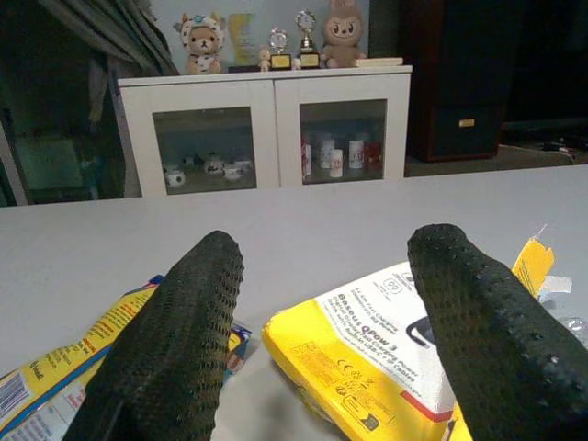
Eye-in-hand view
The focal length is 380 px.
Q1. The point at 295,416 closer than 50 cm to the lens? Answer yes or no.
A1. yes

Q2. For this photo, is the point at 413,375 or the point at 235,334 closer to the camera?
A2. point at 413,375

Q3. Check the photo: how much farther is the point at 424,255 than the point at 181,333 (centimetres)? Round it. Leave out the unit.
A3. 3

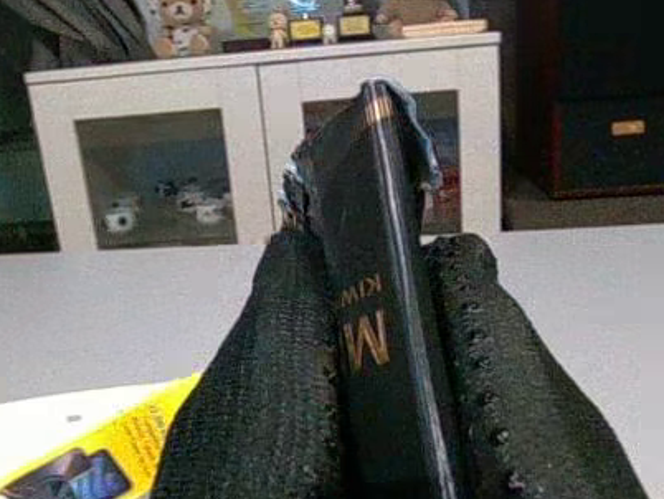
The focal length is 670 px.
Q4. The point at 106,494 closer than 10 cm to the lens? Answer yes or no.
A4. no

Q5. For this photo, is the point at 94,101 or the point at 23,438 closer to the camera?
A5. point at 23,438

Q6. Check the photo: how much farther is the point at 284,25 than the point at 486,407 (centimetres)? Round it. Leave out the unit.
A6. 118

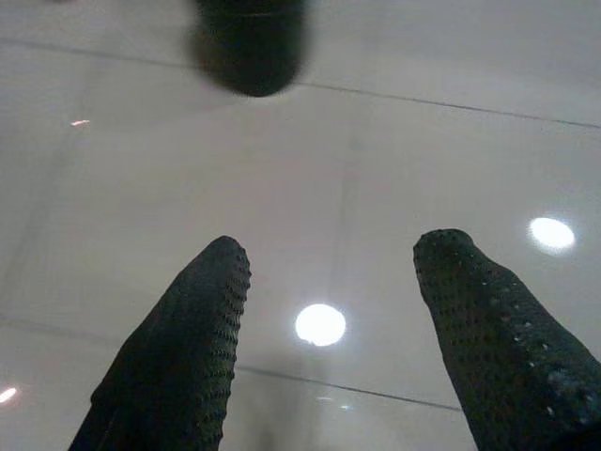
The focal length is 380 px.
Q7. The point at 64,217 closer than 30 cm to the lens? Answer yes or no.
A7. no

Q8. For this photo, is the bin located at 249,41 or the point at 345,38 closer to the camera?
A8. bin located at 249,41

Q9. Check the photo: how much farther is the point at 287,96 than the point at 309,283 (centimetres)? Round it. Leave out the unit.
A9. 14

